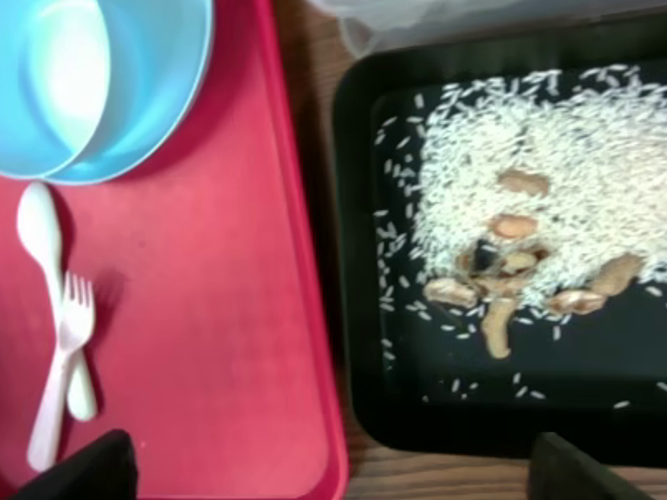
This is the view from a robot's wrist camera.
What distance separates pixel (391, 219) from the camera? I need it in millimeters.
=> 282 mm
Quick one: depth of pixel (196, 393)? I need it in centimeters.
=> 33.2 cm
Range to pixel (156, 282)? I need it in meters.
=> 0.329 m
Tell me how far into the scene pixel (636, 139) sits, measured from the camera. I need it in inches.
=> 9.5 in
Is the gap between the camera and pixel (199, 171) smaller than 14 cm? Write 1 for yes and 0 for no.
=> 0
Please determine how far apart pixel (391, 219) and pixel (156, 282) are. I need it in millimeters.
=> 151 mm
